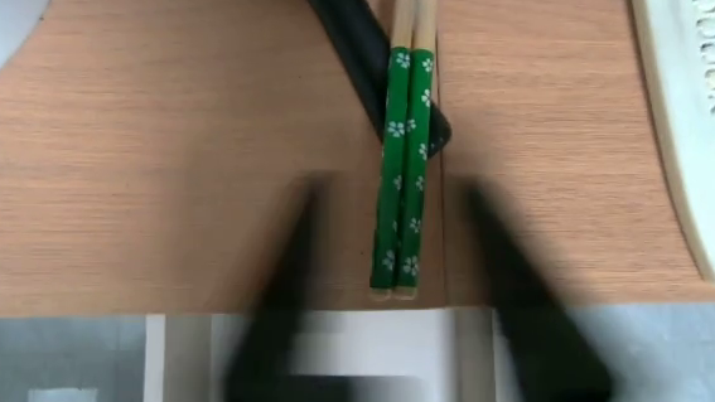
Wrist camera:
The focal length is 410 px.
<question>Along the viewing direction, how far away is the surface at (375, 144)? Report lengths in cm. Leave out the unit.</question>
<answer>16.7</answer>
<question>Can you measure the black spoon at (358, 56) to the white knife at (705, 119)? Report lengths in cm. Leave out the unit.</question>
<answer>14.6</answer>
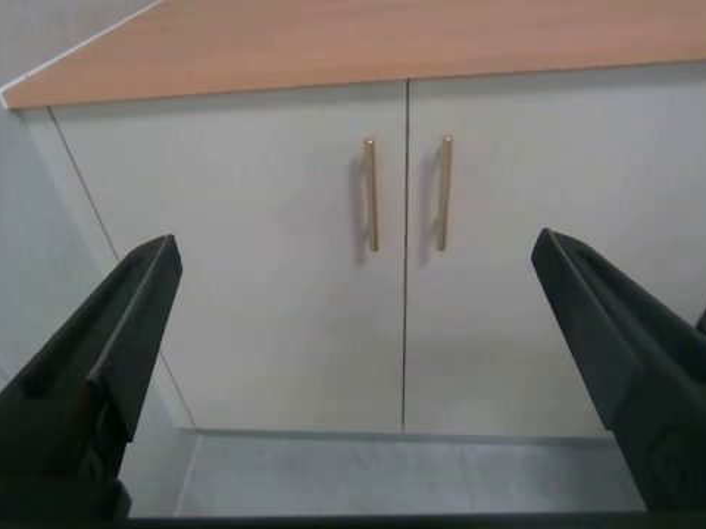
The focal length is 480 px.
<question>Along the viewing direction, how far away is the surface at (303, 175)? Report lengths in cm. Leave out the unit.</question>
<answer>56.3</answer>
<question>Can you measure the cabinet doors at (406, 250) to the surface at (440, 423)? Report lengths in cm. Leave out the unit.</question>
<answer>41.3</answer>
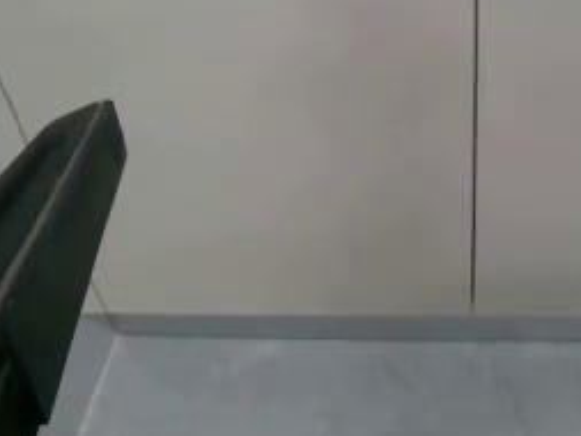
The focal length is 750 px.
<question>Along the viewing direction, how far away is the cabinet doors at (476, 10)? Report lengths in cm. Leave out the unit.</question>
<answer>53.8</answer>
<question>Can you measure the surface at (148, 281) to the cabinet doors at (476, 10)? Report lengths in cm. Leave out the unit.</question>
<answer>45.4</answer>
